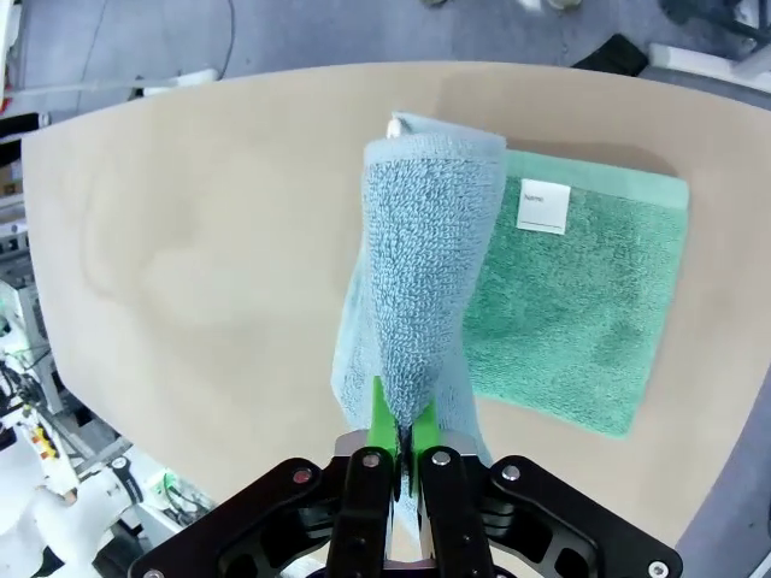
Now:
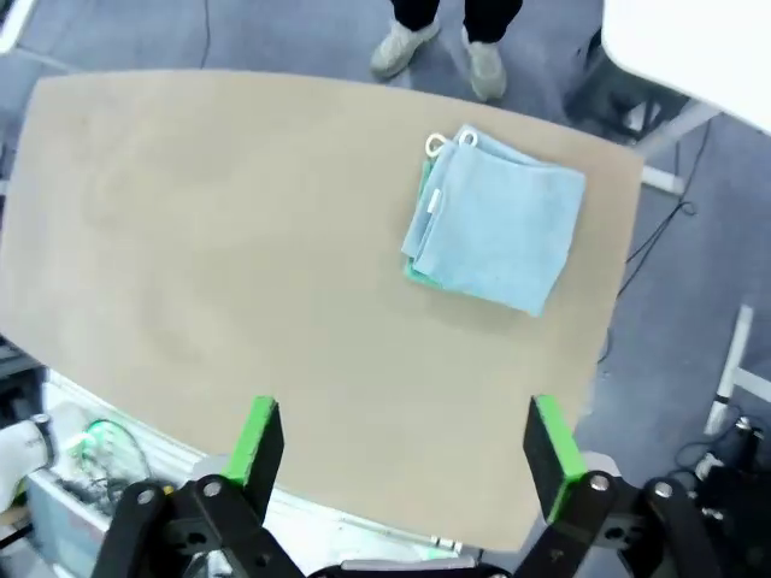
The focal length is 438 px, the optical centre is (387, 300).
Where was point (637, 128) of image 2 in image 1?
[755, 25]
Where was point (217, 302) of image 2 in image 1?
[219, 385]
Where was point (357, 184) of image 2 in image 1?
[330, 233]
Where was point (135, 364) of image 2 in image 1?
[170, 434]
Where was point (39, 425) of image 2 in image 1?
[117, 471]
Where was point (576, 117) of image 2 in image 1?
[678, 16]
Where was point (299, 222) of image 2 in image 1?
[273, 292]
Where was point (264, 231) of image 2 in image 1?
[240, 305]
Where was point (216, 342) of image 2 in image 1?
[230, 425]
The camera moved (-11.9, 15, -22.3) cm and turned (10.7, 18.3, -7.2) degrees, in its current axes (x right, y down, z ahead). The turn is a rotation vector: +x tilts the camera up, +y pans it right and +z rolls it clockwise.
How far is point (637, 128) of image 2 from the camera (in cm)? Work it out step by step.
In image 1: (755, 25)
Lens distortion: too large to triangulate
Depth by eye ≈ 126.4 cm
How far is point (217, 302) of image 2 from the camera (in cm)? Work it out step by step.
In image 1: (219, 385)
Lens distortion: too large to triangulate
Depth by eye ≈ 61.4 cm
